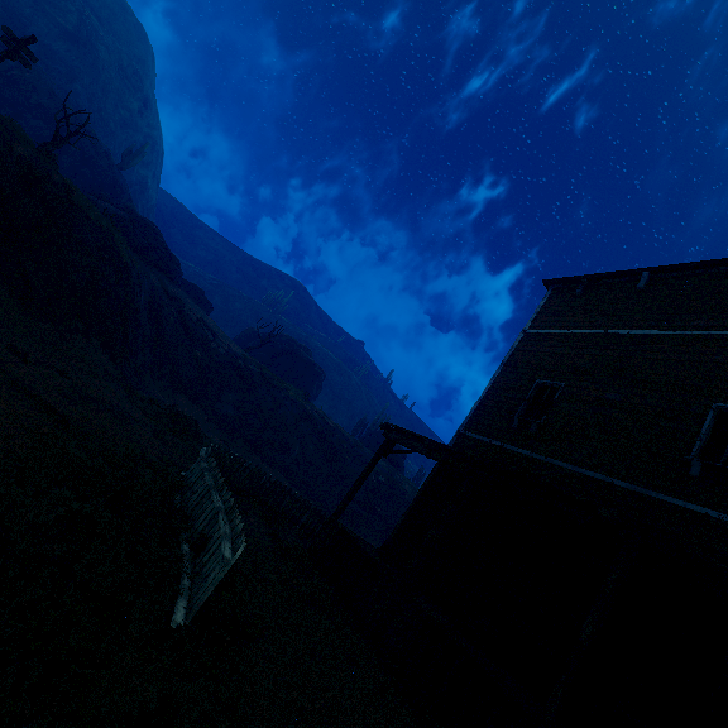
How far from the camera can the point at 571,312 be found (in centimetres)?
1219

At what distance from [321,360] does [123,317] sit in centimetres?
4726

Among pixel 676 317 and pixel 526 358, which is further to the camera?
pixel 526 358

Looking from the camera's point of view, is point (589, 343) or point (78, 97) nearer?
point (589, 343)

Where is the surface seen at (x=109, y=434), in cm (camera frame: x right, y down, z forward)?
(-543, 150, 868)

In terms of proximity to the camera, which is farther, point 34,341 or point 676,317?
point 34,341

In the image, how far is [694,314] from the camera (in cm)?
938

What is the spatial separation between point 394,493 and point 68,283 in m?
23.4

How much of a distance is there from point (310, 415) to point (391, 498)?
827cm

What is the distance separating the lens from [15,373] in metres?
7.96

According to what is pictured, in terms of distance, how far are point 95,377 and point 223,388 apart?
13.8 metres

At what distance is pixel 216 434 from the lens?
2260cm

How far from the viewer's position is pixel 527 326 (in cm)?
1312

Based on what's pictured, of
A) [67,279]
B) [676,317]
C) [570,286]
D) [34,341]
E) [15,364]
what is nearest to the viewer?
[15,364]

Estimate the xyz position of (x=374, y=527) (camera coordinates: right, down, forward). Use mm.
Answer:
(649, 10087, 25138)

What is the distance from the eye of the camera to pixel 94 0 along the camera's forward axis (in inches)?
2012

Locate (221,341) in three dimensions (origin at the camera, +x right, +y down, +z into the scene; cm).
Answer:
(-1069, -162, 3036)

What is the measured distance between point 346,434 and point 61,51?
48.6 m

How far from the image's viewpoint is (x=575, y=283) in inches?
508

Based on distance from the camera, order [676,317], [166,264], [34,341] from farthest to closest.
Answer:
[166,264]
[34,341]
[676,317]

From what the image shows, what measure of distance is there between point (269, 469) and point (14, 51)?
71.8 ft

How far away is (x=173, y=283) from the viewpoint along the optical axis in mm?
30901

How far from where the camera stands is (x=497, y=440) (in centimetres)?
1090
